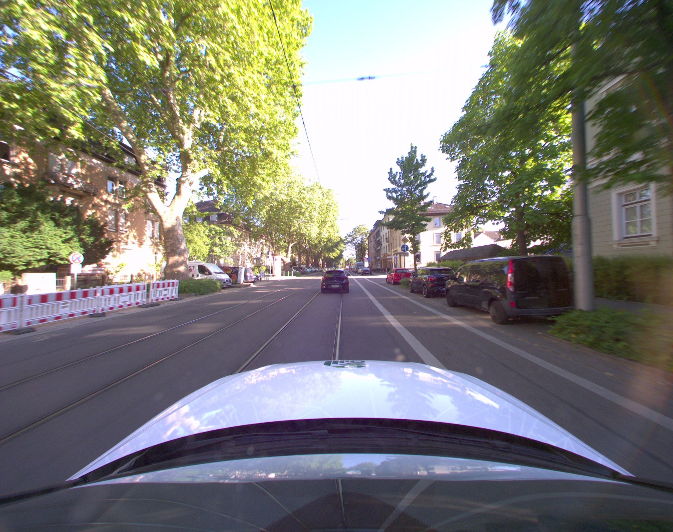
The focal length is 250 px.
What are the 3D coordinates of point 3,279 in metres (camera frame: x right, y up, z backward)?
(-18.84, -0.80, -14.04)

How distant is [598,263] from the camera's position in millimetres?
9222

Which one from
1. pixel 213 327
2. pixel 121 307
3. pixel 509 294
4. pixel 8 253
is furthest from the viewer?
pixel 8 253

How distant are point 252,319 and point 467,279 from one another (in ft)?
23.1

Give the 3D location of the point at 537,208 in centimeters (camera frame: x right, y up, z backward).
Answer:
(905, 256, -1164)

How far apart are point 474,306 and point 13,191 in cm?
2720

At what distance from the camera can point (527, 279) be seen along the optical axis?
20.8 feet

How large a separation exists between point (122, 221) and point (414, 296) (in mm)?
29813

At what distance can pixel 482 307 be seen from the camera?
25.1 ft

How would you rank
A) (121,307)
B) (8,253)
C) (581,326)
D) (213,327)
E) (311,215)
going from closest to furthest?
(581,326), (213,327), (121,307), (8,253), (311,215)

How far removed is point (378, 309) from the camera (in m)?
9.14

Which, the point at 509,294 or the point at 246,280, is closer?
the point at 509,294

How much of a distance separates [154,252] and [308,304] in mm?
28721

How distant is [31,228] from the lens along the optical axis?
51.0 ft

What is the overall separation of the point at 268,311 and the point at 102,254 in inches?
709

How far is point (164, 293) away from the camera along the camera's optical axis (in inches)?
598

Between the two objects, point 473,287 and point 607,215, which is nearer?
point 473,287

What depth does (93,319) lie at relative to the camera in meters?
8.96

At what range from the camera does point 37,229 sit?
14.9 meters

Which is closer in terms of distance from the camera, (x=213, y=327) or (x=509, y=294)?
(x=509, y=294)

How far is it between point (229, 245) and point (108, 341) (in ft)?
127

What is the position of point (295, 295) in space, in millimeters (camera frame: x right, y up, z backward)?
(-2647, -1777, -14520)

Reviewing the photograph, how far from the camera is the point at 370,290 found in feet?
56.3
